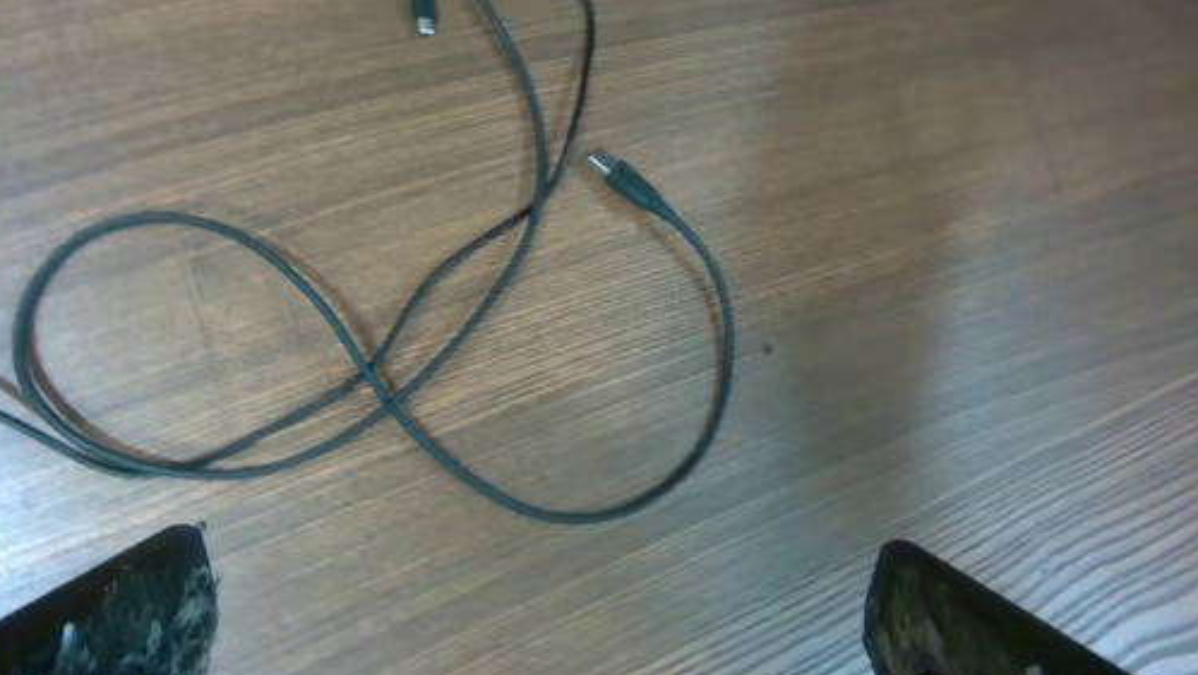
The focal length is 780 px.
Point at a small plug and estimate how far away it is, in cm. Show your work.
Position in the image: (627, 183)
Opposite edges: (595, 154), (665, 215)
Size in pixels = √((665 − 595)² + (215 − 154)²) = 93 px
Physical size ≈ 4.5 cm
Depth = focal length × physical size / size in pixels = 780 × 4.5 / 93 = 37.7 cm
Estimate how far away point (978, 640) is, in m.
0.07
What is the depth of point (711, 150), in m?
0.40
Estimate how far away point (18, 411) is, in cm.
29.1
